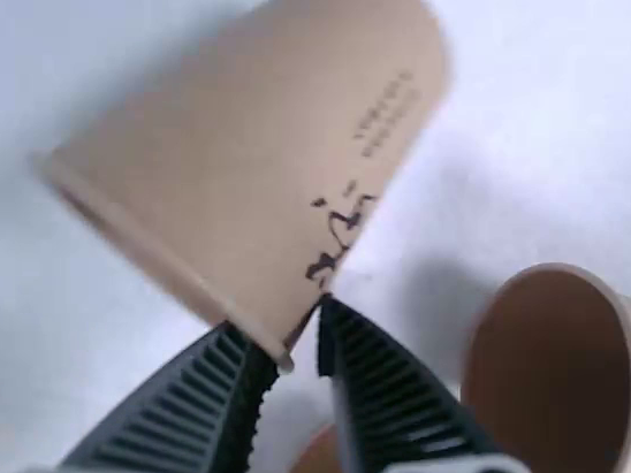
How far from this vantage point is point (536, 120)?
187 millimetres

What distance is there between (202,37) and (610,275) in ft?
0.564

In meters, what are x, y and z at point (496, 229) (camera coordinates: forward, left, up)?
(0.192, -0.067, 0.003)

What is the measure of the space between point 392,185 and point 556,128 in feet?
0.207

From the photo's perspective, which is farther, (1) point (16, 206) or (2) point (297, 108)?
(1) point (16, 206)

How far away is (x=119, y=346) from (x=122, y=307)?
14 mm

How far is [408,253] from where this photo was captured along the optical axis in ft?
0.625

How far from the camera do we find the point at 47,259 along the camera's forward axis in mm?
181

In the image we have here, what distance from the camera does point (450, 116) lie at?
185 mm

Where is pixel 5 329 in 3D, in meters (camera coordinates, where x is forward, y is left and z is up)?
(0.183, 0.109, -0.033)

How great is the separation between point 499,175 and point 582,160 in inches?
1.22

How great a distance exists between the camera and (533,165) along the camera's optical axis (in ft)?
0.622

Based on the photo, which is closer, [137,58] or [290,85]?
[290,85]

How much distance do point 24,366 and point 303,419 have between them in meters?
0.101

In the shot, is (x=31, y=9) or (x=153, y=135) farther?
(x=31, y=9)

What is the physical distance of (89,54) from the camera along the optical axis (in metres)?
0.174

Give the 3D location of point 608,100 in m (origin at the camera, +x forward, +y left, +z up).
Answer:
(0.188, -0.106, 0.049)

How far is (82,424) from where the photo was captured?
0.190 metres

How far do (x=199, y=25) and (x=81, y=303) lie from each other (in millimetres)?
105

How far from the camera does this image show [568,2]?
0.182m

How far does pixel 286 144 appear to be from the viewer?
11.0 cm
